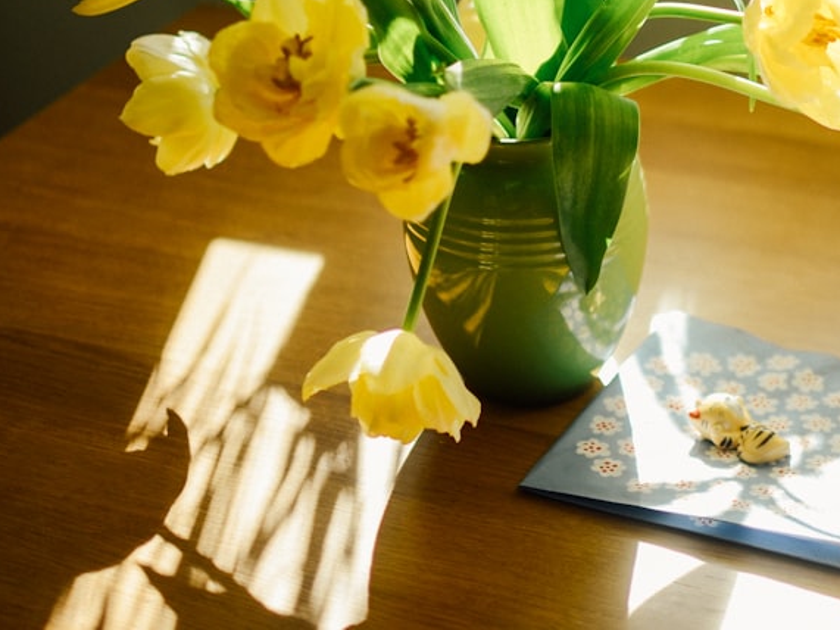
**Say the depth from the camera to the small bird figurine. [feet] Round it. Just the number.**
4

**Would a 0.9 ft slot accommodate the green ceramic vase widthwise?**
Yes.

